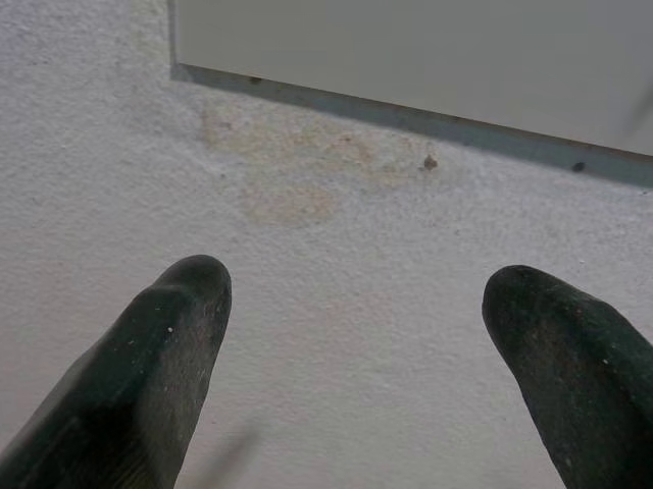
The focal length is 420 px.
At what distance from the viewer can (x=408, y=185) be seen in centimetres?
15.1

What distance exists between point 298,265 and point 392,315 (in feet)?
0.16

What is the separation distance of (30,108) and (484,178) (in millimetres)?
161

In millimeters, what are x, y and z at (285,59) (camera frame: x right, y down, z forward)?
(-15, -56, 131)

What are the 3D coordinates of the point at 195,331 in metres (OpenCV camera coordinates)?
(-0.025, 0.017, 0.077)

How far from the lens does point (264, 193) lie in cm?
15.7

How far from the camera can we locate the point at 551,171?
14.4cm

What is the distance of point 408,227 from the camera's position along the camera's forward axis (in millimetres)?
160

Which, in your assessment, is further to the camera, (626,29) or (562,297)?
(626,29)

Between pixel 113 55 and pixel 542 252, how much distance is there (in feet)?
0.55

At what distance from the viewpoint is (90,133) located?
0.488 ft

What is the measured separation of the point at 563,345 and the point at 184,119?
0.427 feet

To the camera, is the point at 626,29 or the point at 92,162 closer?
the point at 626,29

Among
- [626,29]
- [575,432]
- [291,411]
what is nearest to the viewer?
[575,432]

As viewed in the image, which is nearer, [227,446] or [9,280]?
[9,280]

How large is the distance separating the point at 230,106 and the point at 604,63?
0.12m

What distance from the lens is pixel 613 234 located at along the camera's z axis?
0.16 metres

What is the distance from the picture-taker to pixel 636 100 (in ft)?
0.42

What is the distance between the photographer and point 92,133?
14.9cm

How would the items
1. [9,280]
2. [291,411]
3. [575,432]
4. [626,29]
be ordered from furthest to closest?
[291,411] → [9,280] → [626,29] → [575,432]

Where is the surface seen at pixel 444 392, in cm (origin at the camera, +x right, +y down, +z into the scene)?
(5.7, 7.8, 21.1)

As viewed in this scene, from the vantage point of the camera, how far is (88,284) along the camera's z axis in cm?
18.8

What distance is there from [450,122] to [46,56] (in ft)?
0.44
